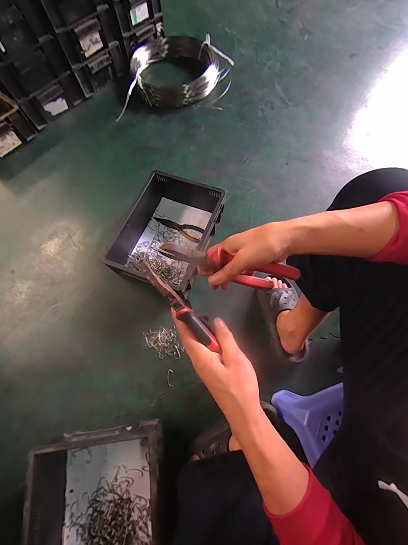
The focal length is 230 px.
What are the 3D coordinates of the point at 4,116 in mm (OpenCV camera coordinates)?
(-724, -564, 843)

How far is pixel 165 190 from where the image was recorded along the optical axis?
781mm

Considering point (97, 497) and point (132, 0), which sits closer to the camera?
point (97, 497)

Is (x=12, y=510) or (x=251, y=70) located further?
(x=251, y=70)

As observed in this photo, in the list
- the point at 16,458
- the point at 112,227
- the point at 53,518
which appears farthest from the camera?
the point at 112,227

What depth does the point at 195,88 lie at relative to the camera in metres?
1.00

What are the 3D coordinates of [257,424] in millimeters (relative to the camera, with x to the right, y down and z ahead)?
(53, 153, 233)

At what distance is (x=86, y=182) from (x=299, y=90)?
0.98 meters

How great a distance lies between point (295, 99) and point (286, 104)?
4.5cm

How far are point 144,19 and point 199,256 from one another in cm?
131.7

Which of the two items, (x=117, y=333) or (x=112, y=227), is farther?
(x=112, y=227)

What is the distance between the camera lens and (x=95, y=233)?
0.79m

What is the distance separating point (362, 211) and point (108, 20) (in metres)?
1.25

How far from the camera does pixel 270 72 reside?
1.06m

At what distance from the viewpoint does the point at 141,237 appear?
770 mm

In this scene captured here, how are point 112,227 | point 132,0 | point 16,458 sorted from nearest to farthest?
point 16,458
point 112,227
point 132,0

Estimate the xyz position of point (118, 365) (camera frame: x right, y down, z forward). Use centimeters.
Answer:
(-23.4, 25.5, 63.4)

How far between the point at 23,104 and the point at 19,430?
1086 millimetres

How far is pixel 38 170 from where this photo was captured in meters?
0.90

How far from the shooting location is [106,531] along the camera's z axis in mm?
497

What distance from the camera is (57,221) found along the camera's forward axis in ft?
2.66

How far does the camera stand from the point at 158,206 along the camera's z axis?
808 millimetres

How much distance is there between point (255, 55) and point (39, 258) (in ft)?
4.38
